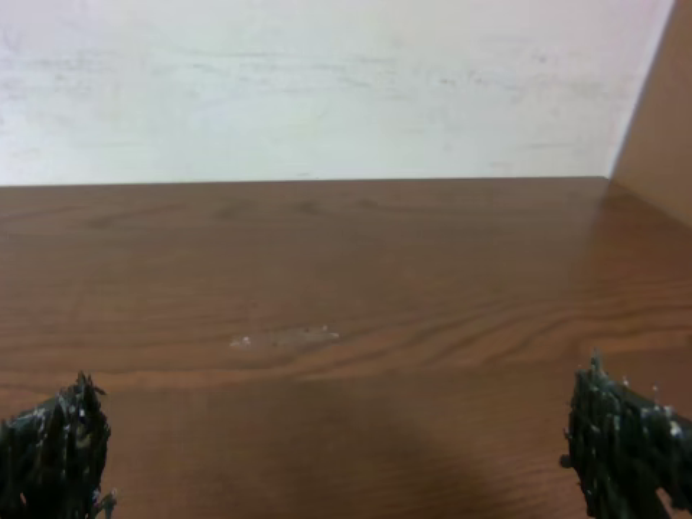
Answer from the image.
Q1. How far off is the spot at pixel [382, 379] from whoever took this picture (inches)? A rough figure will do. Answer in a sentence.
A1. In this image, the depth of the spot at pixel [382, 379] is roughly 13 in.

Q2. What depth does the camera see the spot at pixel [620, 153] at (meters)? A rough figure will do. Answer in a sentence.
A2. The estimated depth of the spot at pixel [620, 153] from the camera is 0.70 m.

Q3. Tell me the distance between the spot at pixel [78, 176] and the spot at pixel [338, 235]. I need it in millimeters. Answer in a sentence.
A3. The distance from the spot at pixel [78, 176] to the spot at pixel [338, 235] is 331 mm.

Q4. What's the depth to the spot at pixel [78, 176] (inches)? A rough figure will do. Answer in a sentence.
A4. The distance between the lens and the spot at pixel [78, 176] is 22 in.

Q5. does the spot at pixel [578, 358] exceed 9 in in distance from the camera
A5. Yes.

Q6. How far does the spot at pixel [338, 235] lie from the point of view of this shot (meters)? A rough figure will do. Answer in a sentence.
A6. Measured from the camera, the spot at pixel [338, 235] is 0.50 m away.

